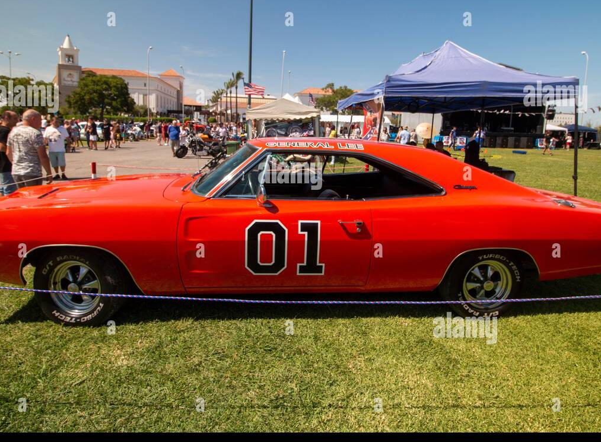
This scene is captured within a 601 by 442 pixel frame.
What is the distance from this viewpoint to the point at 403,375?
2.56 metres

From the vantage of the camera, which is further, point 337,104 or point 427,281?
point 337,104

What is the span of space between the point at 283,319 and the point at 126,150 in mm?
20940

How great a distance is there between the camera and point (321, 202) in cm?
296

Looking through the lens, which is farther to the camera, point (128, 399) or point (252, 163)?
point (252, 163)

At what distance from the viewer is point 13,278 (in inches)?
109

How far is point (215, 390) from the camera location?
234cm

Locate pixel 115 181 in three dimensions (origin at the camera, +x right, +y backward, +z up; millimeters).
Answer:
(-1838, -3698, 399)

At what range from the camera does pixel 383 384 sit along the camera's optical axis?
2473 millimetres

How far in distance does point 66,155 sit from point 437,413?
61.9ft

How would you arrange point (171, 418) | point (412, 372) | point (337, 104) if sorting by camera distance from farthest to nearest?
point (337, 104) → point (412, 372) → point (171, 418)

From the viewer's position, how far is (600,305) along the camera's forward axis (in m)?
3.67

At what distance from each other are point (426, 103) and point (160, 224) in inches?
370

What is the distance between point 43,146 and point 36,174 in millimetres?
375

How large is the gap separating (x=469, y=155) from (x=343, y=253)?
574cm

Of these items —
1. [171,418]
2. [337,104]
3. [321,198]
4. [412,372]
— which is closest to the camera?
[171,418]

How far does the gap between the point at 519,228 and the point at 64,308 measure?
3605mm

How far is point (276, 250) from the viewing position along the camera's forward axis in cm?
285

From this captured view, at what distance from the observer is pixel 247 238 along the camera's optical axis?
280 centimetres

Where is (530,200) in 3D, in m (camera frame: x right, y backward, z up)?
(1.93, -3.23, 0.18)

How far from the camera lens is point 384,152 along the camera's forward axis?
3204mm

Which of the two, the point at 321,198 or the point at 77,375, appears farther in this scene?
the point at 321,198

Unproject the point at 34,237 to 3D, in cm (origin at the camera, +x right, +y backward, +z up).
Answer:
(-191, -267, -12)
